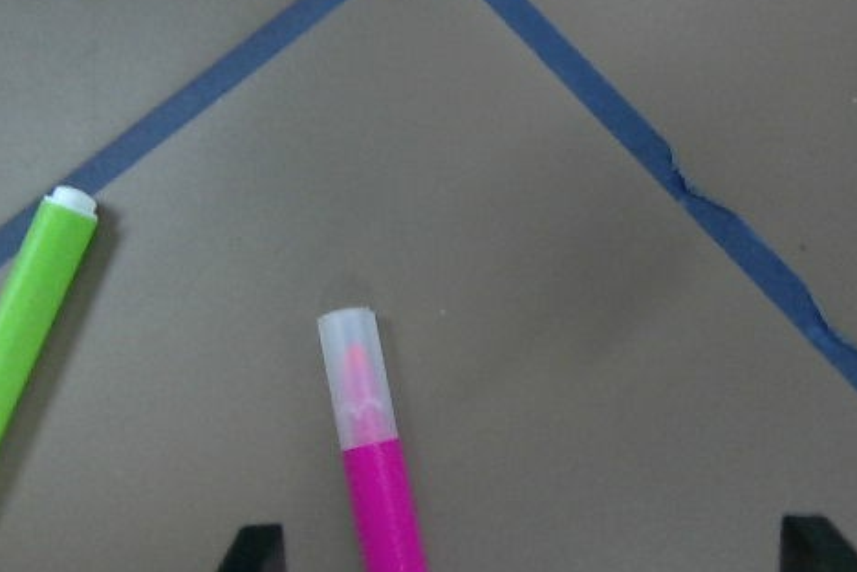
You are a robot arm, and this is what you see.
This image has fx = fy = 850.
Q1. After going 8.7 cm forward, am I still short of the purple pen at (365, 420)? (Y/N)
A1. N.

Q2. Alignment to the purple pen, two components please: lateral and vertical. Use centimeters.
A2. The lateral and vertical move bringing the gripper in line with the purple pen is 3.7 cm left and 0.5 cm up.

